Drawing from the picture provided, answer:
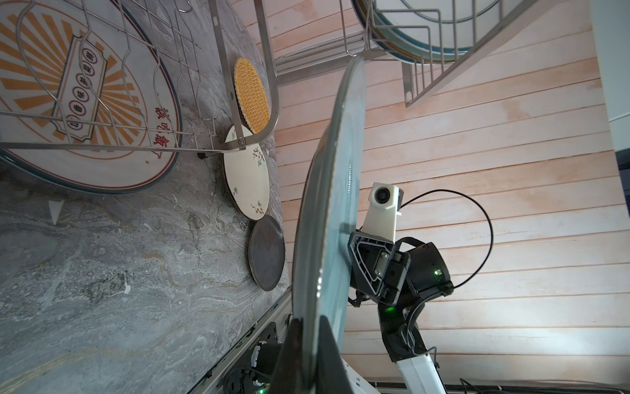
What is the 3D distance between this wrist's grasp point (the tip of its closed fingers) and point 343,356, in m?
0.776

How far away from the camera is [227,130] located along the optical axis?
0.427 meters

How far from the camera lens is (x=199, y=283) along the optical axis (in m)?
0.328

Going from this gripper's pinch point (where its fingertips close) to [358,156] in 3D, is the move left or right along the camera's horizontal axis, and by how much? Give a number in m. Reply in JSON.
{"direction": "right", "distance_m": 0.045}

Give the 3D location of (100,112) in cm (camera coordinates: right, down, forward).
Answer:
(-21.2, -8.6, 22.5)

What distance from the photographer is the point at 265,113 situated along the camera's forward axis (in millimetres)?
628

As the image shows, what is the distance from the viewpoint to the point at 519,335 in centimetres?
63.1

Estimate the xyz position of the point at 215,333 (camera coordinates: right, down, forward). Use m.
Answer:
(-0.147, 0.193, 0.349)

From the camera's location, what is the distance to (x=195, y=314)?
1.035 ft

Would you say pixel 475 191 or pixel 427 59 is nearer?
pixel 427 59

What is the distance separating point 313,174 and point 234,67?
1.775ft

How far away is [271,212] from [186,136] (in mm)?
318

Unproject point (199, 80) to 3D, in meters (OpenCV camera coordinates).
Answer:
(-0.190, -0.201, 0.388)

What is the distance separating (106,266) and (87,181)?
7.8 cm

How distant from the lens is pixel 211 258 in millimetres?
362

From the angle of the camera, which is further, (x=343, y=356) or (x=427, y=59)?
(x=343, y=356)

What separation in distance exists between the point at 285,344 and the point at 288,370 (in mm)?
12

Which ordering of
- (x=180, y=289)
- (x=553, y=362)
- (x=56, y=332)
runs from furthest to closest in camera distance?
(x=553, y=362) > (x=180, y=289) > (x=56, y=332)

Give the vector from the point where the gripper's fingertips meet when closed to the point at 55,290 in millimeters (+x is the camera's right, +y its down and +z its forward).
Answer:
(-205, 15, 85)

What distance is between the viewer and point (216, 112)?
424mm

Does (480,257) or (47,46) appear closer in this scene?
(47,46)

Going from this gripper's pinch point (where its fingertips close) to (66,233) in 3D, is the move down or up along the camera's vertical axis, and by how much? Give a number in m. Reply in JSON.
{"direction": "up", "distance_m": 0.026}

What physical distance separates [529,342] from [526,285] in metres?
0.148

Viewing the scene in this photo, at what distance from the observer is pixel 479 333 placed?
2.141 ft

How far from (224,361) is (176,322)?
0.132 m

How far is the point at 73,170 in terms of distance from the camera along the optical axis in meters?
0.195

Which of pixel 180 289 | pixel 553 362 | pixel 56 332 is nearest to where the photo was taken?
pixel 56 332
